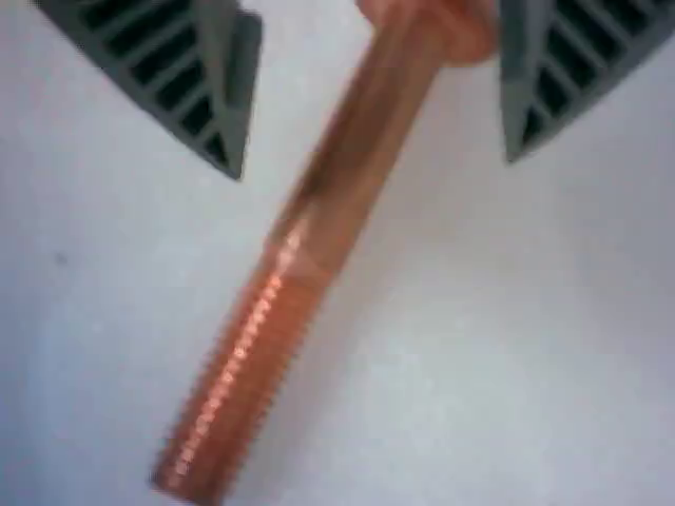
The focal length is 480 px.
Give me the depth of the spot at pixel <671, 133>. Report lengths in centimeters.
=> 14
